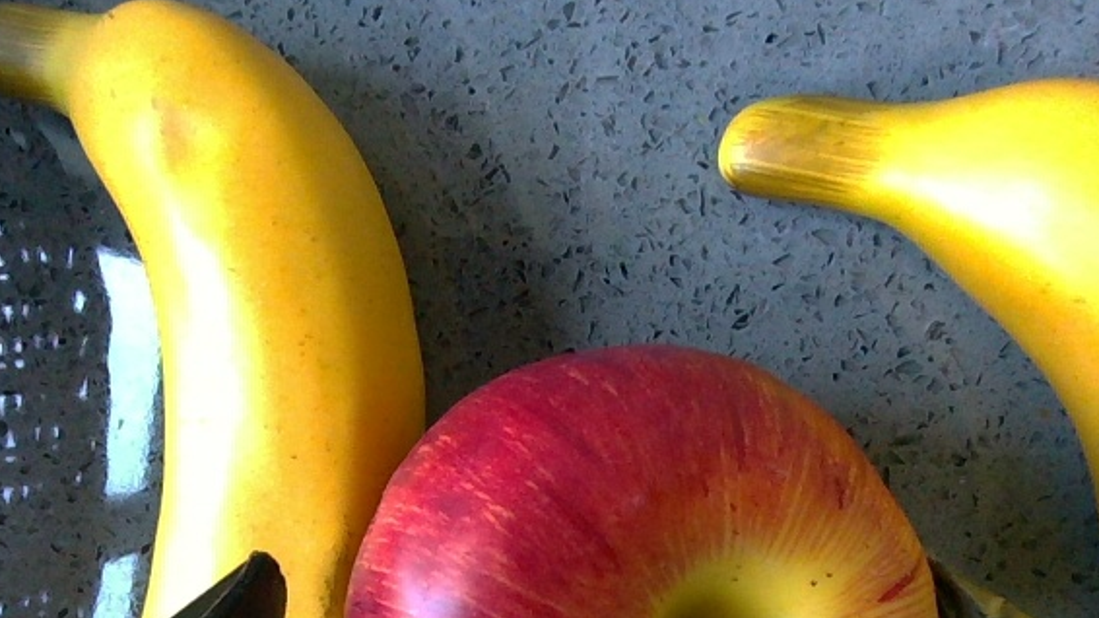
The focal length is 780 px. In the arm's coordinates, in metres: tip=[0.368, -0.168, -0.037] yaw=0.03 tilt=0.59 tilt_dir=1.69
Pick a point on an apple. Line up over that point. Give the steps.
Apple: pixel (542, 527)
Where the gripper would land: (589, 581)
Offset right in the image ≈ -0.007 m
Offset up in the image ≈ 0.009 m
Image right, in the arm's axes = (cos(yaw), sin(yaw)) = (cos(0.03), sin(0.03)) = (1.000, 0.030)
Image up, in the arm's axes = (-sin(yaw), cos(yaw)) = (-0.030, 1.000)
Move = offset right × image right + offset up × image up = -0.007 × (1.000, 0.030) + 0.009 × (-0.030, 1.000) = (-0.007, 0.009) m
Goal = tip + move = (0.368, -0.168) + (-0.007, 0.009) = (0.361, -0.159) m
Distance to move = √((-0.007)² + 0.009²) = 0.011 m
Lined up before moving (within 0.02 m)? 0.011 < 0.02, so yes
